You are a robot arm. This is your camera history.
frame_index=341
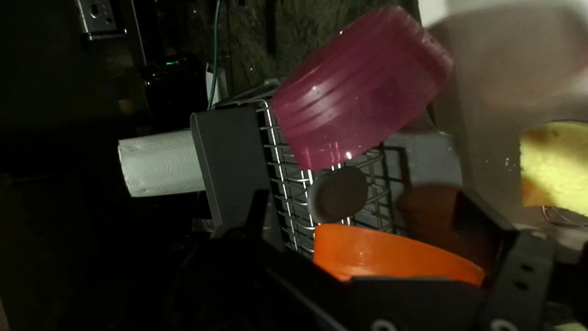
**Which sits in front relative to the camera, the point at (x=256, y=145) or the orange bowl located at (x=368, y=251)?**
the orange bowl located at (x=368, y=251)

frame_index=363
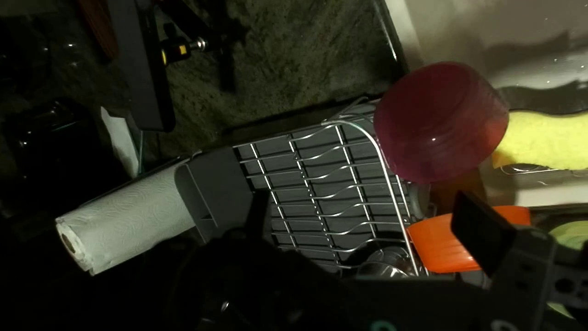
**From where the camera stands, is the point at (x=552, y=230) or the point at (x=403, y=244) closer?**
the point at (x=552, y=230)

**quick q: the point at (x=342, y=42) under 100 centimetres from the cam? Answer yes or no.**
yes

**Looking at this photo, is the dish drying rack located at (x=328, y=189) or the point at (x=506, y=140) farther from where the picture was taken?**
the dish drying rack located at (x=328, y=189)

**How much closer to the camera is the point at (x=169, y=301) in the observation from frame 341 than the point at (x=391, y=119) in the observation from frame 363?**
22.7 centimetres

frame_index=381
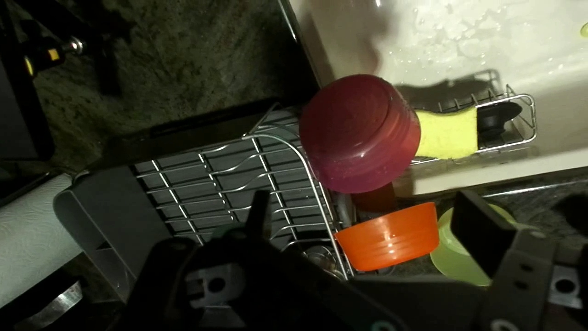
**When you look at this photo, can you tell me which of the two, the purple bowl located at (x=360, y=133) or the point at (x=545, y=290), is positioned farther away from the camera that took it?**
the purple bowl located at (x=360, y=133)

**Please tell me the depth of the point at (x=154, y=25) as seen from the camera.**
approximately 45.3 centimetres

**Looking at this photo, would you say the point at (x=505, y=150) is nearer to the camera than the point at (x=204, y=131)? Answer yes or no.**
no

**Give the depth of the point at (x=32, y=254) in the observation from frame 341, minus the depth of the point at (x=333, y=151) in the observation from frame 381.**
44.5 centimetres

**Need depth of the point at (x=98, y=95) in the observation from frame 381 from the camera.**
approximately 54.7 centimetres

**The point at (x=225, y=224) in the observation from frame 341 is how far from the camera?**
approximately 56.9 centimetres

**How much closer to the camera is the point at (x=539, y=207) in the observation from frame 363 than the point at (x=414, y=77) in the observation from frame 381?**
15.8 centimetres

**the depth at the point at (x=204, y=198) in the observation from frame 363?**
approximately 53.8 centimetres

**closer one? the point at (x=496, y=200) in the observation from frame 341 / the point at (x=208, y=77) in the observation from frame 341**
the point at (x=496, y=200) in the observation from frame 341

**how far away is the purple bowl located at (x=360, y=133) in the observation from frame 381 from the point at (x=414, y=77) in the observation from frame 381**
approximately 36.1 centimetres

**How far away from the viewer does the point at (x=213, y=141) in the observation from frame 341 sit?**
approximately 54.9 centimetres

